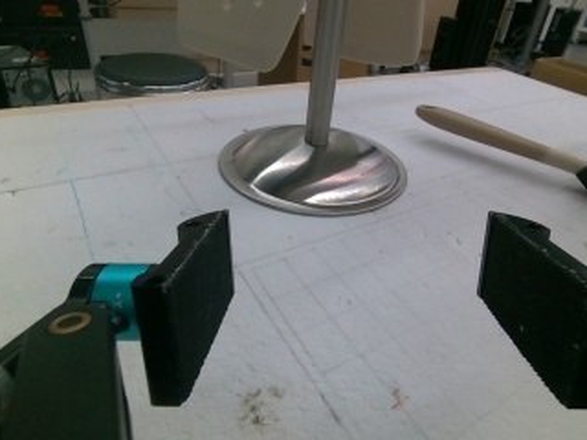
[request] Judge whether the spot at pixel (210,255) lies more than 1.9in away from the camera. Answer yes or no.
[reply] yes
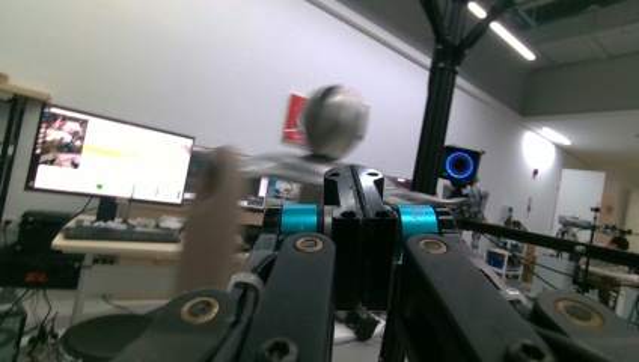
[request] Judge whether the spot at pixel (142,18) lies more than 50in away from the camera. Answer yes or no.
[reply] yes
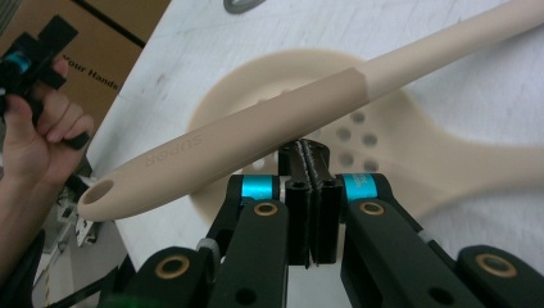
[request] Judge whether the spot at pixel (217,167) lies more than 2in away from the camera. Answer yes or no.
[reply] yes
